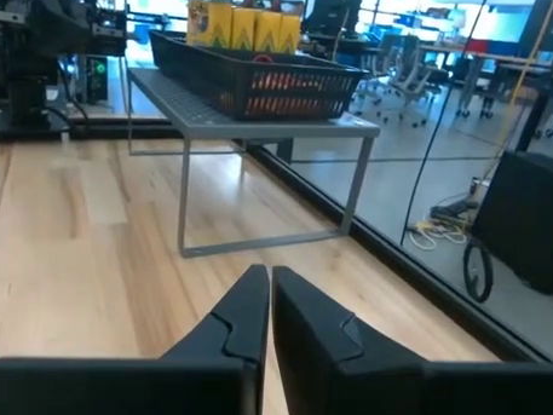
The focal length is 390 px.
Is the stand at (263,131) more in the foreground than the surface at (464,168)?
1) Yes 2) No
1
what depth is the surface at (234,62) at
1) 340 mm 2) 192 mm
1
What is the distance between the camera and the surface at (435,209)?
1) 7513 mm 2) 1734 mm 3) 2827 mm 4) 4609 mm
3
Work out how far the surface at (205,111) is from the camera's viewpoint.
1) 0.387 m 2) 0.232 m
1
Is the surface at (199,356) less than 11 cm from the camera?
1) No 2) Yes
2
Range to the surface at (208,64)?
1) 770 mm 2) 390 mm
2
